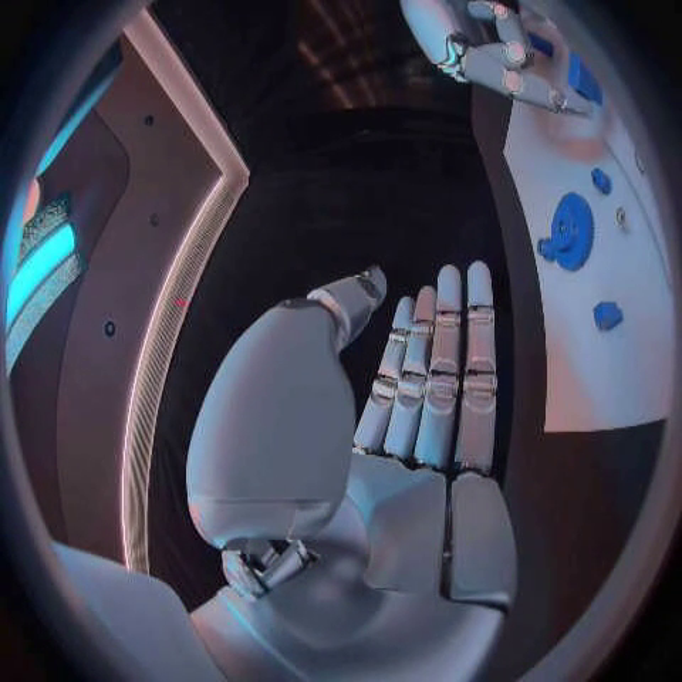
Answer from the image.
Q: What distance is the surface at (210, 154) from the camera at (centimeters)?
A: 108.8 cm from the camera.
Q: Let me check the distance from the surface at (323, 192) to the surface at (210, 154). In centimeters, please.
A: About 116.4 cm apart.
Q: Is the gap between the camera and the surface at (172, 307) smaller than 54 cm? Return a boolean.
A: false
